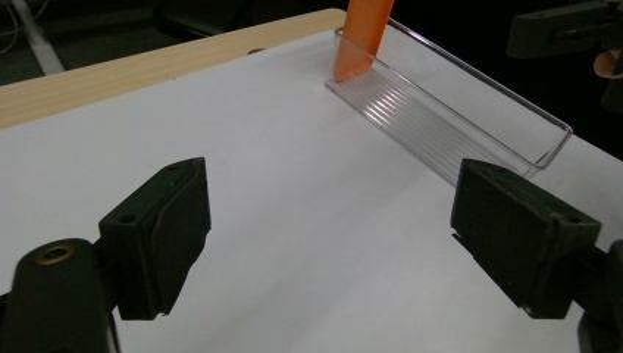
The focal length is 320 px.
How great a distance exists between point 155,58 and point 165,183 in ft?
1.396

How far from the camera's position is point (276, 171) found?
0.318 m

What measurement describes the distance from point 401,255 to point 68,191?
29.0cm

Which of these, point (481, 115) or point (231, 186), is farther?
point (481, 115)

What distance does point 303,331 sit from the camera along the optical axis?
0.752 ft

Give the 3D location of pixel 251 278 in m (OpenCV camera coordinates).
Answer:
(-0.046, 0.079, 0.247)

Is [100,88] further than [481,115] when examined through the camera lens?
No

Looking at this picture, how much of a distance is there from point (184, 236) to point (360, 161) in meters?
0.282

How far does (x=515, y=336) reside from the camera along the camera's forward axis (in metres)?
0.254

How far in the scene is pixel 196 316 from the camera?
0.223 m

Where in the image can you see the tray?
(454, 111)

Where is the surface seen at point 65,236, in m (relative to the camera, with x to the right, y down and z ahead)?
(-0.189, 0.045, 0.242)

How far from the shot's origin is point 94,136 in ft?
1.005

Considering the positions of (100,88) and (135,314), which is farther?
(100,88)

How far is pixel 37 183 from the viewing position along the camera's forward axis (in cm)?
26.5

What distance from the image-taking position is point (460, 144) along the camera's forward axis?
379 millimetres

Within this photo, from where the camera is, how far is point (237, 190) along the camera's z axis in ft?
0.970

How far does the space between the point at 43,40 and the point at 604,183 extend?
1.835 meters
